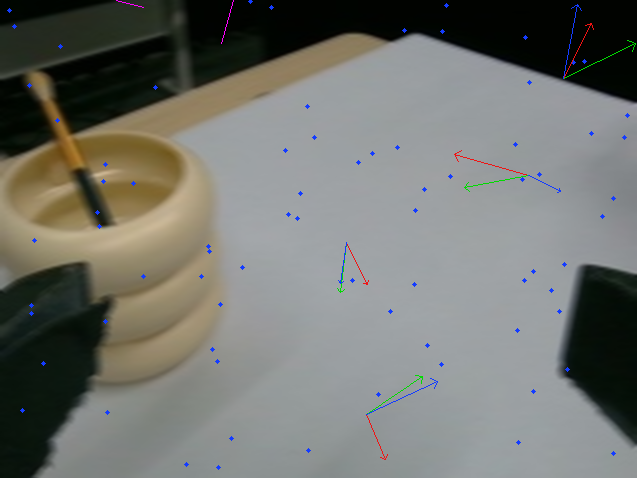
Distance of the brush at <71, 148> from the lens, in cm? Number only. 23.2
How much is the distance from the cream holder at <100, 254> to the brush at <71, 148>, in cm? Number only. 7.2
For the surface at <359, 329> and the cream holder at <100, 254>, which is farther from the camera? surface at <359, 329>
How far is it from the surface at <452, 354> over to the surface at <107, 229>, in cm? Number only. 19.8
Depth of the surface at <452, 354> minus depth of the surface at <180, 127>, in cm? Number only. -20.4
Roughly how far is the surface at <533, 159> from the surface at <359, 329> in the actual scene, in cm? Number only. 26.3
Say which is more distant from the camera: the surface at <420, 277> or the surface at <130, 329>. surface at <420, 277>
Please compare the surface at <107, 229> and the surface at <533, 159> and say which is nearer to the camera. surface at <107, 229>
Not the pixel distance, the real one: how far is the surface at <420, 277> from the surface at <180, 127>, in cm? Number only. 29.5
